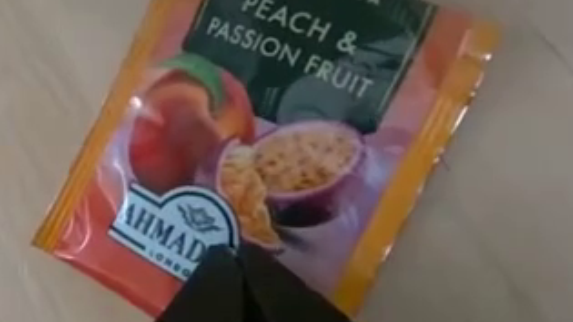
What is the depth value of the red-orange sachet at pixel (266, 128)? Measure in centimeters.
Looking through the camera, the red-orange sachet at pixel (266, 128) is about 10.9 cm away.
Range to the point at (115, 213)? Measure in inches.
The distance from the camera to the point at (115, 213) is 4.4 in.
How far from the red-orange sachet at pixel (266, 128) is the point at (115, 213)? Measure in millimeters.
Taking depth into account, the point at (115, 213) and the red-orange sachet at pixel (266, 128) are 34 mm apart.
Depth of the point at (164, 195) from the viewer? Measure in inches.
From the viewpoint of this photo, the point at (164, 195) is 4.3 in away.
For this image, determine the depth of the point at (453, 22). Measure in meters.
Relative to the camera, the point at (453, 22) sits at a depth of 0.109 m.
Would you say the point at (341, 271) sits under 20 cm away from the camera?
Yes
